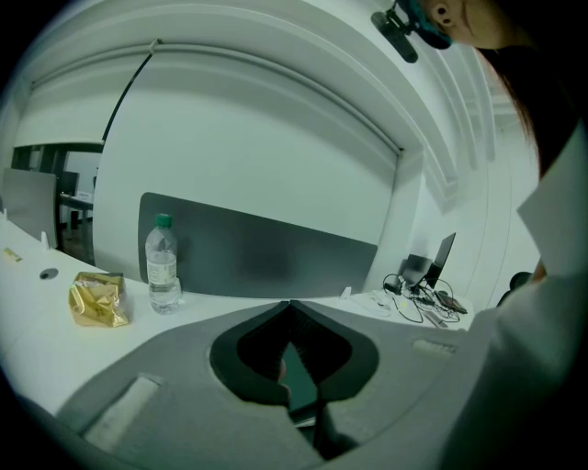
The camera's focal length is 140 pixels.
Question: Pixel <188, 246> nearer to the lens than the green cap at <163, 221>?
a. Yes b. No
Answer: b. No

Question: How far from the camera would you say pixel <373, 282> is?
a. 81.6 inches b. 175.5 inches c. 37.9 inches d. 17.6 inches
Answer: c. 37.9 inches

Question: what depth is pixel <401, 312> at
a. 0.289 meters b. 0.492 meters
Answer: b. 0.492 meters

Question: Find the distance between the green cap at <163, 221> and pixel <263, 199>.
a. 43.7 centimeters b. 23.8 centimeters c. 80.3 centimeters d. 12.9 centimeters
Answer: a. 43.7 centimeters

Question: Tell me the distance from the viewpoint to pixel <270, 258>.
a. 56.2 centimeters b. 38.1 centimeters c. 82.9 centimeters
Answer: b. 38.1 centimeters

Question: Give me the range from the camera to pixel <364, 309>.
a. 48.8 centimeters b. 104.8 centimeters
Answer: a. 48.8 centimeters

